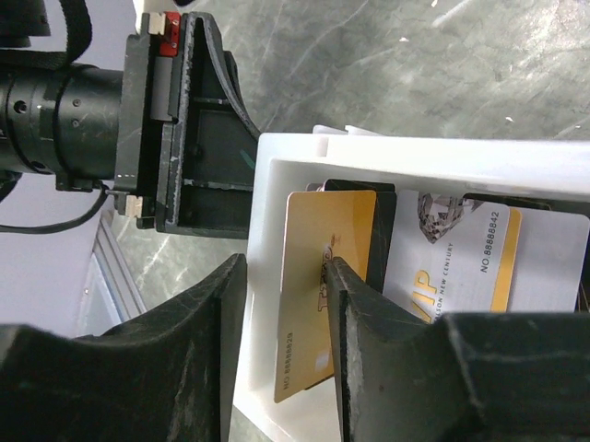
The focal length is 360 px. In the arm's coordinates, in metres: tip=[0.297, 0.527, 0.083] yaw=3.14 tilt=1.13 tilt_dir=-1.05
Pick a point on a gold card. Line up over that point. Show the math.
Gold card: pixel (328, 223)
Where the gripper would land: (386, 251)
Offset right in the picture ≈ 0.015 m (as if seen from straight overhead; perspective puts the point's pixel left of the landing spot)
Offset up in the picture ≈ 0.015 m
Picture right, in the arm's axes = (cos(yaw), sin(yaw)) = (cos(3.14), sin(3.14)) = (-1.000, 0.002)
Picture up, in the arm's axes = (-sin(yaw), cos(yaw)) = (-0.002, -1.000)
Move = offset right * picture right + offset up * picture up = 0.015 * (-1.000, 0.002) + 0.015 * (-0.002, -1.000) = (-0.015, -0.015) m
Goal = tip + move = (0.297, 0.527) + (-0.015, -0.015) = (0.282, 0.512) m
Distance to move = sqrt((-0.015)^2 + (-0.015)^2) = 0.021 m
Lined up before moving (within 0.02 m)? 0.021 >= 0.02, so no
